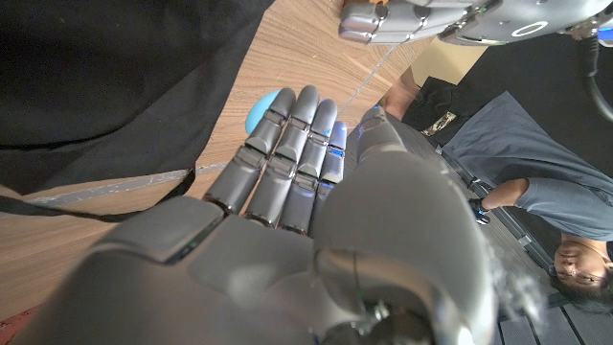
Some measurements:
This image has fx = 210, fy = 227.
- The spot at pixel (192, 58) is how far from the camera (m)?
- roughly 0.190 metres
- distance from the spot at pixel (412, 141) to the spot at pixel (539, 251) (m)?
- roughly 1.083 metres
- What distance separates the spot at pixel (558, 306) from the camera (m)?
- roughly 1.454 metres
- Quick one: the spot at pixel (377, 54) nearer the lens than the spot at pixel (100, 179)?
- no
